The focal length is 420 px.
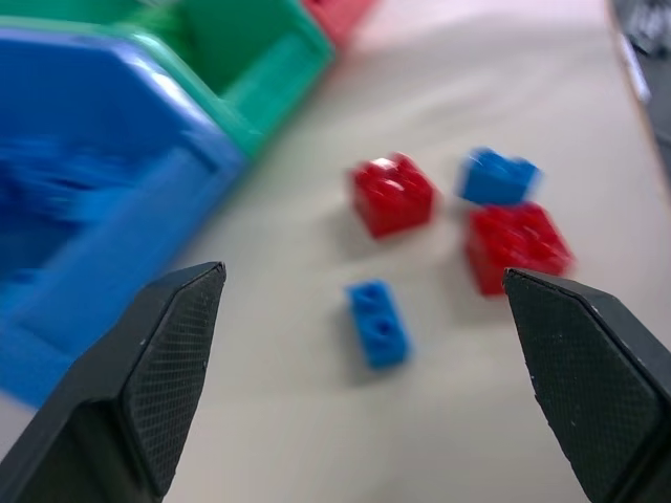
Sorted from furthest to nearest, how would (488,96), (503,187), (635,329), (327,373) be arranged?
(488,96) > (503,187) > (327,373) > (635,329)

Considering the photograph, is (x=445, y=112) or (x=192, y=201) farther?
(x=445, y=112)

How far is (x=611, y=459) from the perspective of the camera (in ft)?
0.213

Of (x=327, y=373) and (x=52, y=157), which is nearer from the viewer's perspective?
(x=327, y=373)

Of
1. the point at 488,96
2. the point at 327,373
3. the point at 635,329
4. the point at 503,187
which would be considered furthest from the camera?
the point at 488,96

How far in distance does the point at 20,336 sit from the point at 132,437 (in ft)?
0.290

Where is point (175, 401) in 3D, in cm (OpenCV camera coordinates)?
(-2.8, 2.6, 7.1)

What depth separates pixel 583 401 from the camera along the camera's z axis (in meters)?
0.072

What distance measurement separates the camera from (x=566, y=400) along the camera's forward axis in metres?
0.076

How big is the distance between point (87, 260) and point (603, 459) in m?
0.148

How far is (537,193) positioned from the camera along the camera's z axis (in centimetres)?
19.3

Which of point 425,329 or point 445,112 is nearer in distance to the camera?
point 425,329

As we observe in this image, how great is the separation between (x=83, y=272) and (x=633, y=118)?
278mm

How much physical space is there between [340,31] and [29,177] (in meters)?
0.207

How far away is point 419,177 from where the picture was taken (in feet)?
0.629

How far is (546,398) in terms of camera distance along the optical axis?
0.274 ft

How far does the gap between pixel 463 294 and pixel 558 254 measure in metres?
0.039

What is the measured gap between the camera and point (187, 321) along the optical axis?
0.077m

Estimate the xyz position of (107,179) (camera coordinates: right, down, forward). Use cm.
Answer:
(-11.1, -3.6, 20.0)

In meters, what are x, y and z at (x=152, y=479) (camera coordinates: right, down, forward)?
(-0.029, 0.036, 0.064)

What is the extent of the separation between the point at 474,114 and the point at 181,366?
229mm

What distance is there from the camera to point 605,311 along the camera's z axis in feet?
0.234

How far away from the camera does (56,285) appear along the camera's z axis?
0.129 metres
